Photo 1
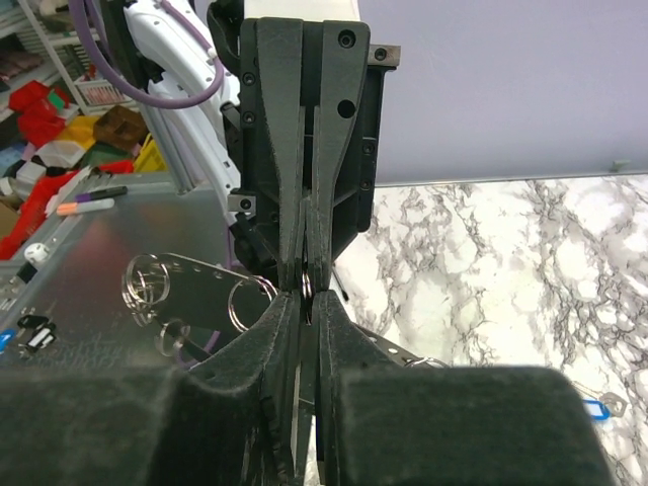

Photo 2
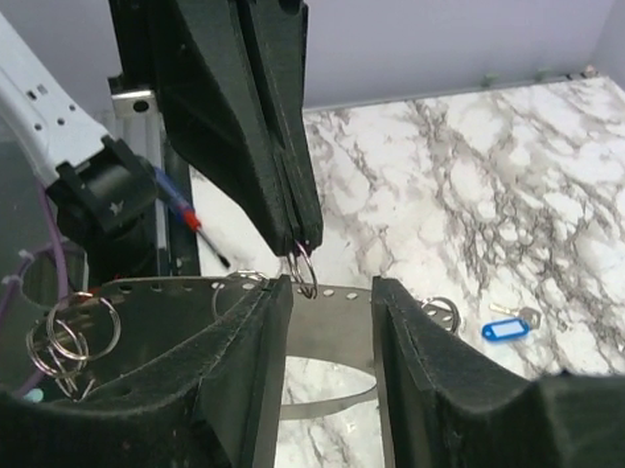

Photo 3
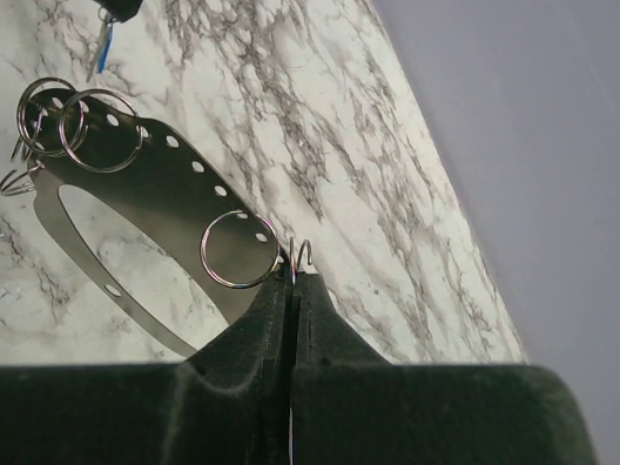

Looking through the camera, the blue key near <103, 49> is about 0.371 meters away.
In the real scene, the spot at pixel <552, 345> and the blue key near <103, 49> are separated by 0.724 meters, point to point.
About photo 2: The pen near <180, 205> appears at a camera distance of 0.628 meters.
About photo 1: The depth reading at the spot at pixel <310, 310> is 0.135 meters.
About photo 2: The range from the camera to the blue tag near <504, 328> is 0.517 meters.
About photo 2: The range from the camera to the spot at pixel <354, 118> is 0.764 meters.
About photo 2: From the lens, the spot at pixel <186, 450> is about 0.065 meters away.
